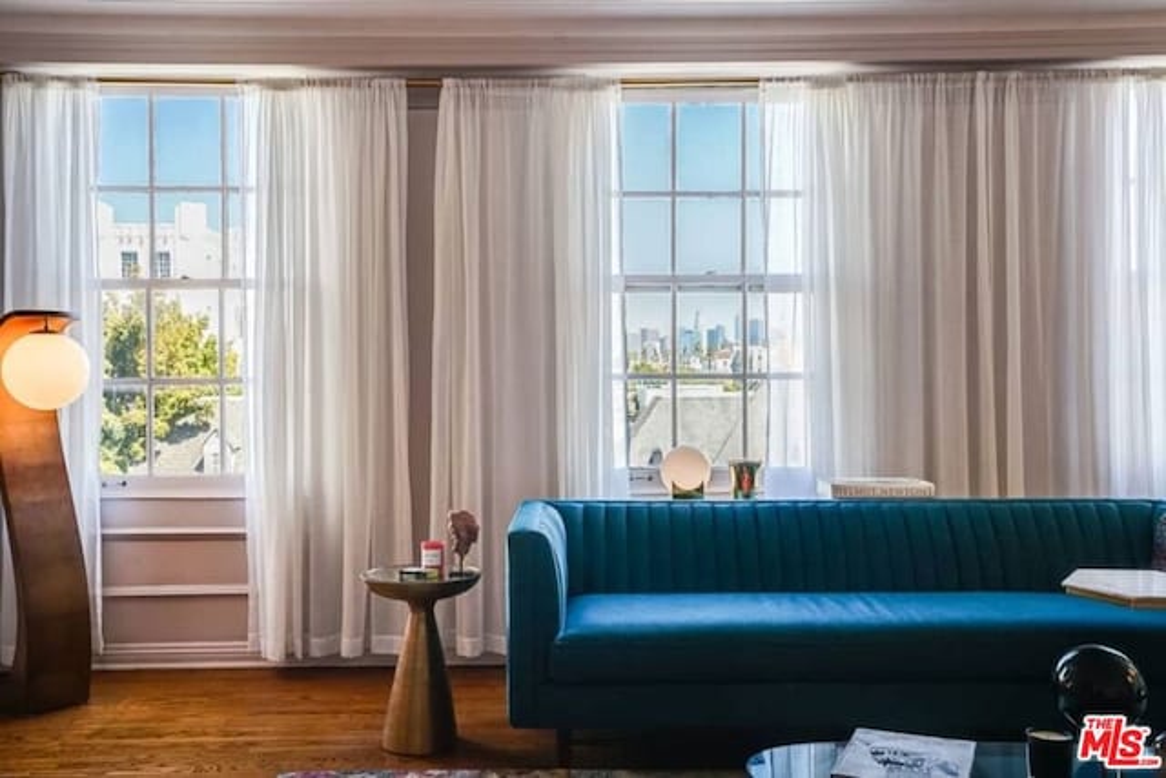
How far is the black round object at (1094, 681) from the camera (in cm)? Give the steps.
Endpoints: (1053, 685), (1147, 685)
Real size ≈ 18.7 cm
Apparent size = 1147 − 1053 = 94 px
Focal length ≈ 1060 px
Depth = focal length × real size ÷ apparent size = 1060 × 18.7 ÷ 94 = 210.9 cm
